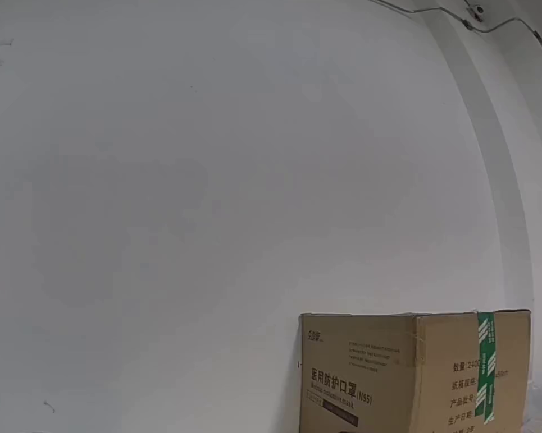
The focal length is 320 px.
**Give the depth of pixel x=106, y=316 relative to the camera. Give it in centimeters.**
93

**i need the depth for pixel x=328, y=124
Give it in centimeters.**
145

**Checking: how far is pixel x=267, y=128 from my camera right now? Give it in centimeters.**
135

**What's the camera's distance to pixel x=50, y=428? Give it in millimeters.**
724

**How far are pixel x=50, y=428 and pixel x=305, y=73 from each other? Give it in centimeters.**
186

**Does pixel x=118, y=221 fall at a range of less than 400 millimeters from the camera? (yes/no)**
no

